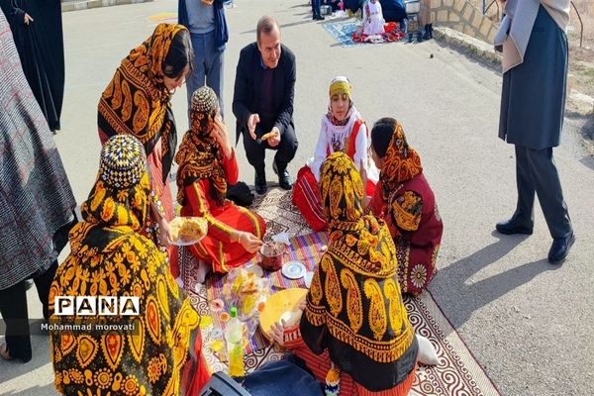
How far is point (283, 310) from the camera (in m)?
3.318
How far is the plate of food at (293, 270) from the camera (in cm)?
385.7
